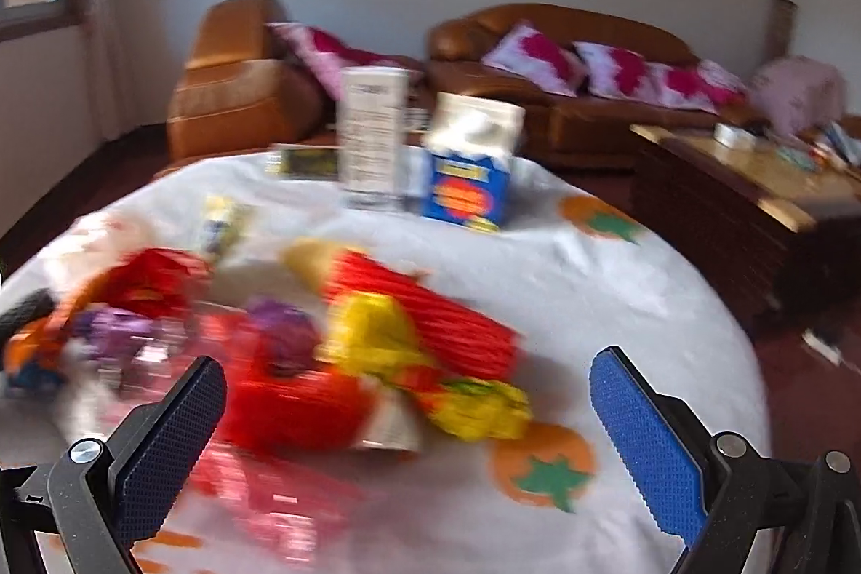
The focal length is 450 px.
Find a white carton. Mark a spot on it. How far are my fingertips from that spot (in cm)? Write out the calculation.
Where the fingertips would meet: pixel (406, 353), depth ≈ 12.9 cm
White carton: pixel (370, 138), depth ≈ 39.9 cm
Ahead = object depth − fingertip depth = 39.9 − 12.9 = 27.0 cm
Right of the fingertips ≈ -3.0 cm
Down from the fingertips ≈ -11.8 cm
Straight-line distance = √(ahead² + right² + down²) = √(27.0² + (-3.0)² + (-11.8)²) = 29.6 cm
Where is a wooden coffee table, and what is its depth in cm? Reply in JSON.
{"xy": [766, 182], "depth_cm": 109.6}
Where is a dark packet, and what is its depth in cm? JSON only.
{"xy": [305, 164], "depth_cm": 47.9}
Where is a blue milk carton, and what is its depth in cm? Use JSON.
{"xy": [472, 174], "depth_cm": 38.6}
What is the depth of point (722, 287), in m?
1.17
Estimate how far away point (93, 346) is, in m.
0.18
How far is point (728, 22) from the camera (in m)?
2.81
